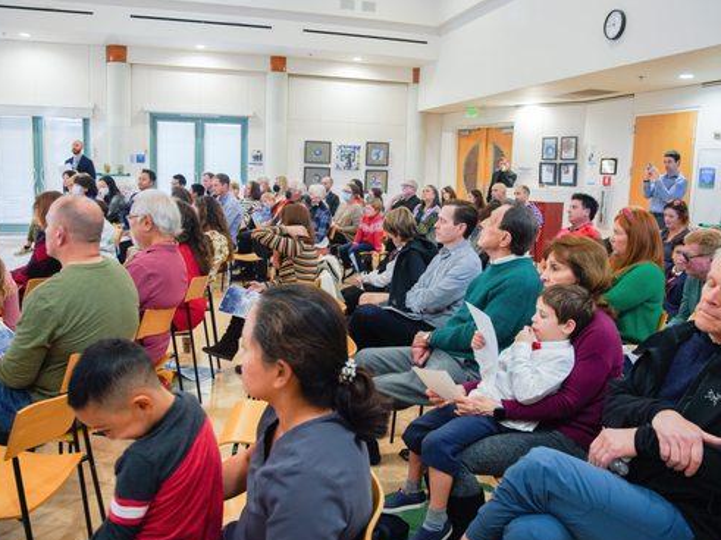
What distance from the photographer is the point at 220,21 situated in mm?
11683

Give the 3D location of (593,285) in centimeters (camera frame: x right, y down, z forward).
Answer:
(96, 6, 256)

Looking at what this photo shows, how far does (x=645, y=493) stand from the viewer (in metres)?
1.75

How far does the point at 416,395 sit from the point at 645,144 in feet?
24.6

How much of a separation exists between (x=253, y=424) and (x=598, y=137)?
9154 millimetres

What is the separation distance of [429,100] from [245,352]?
12.6 m

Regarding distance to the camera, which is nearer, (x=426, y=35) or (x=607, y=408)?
(x=607, y=408)

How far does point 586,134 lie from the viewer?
1029cm

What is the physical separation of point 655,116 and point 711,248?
20.0 ft

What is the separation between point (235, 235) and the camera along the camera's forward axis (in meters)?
8.53

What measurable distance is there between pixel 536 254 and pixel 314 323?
842cm

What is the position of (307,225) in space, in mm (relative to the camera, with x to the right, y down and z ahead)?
(-394, -334, 4656)

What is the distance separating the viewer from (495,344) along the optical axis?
2517 millimetres

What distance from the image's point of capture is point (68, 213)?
2577 millimetres

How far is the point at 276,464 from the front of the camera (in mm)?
1217

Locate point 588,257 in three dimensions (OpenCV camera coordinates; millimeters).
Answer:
(931, -51, 2551)

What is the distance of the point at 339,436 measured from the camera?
128 cm

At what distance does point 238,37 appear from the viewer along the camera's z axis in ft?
38.8

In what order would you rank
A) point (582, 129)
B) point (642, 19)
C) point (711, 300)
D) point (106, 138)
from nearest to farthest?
1. point (711, 300)
2. point (642, 19)
3. point (582, 129)
4. point (106, 138)

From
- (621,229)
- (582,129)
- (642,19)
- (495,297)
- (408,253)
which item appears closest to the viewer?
(495,297)

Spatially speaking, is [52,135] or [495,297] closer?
[495,297]

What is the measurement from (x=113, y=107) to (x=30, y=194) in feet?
8.15

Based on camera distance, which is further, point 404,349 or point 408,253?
point 408,253
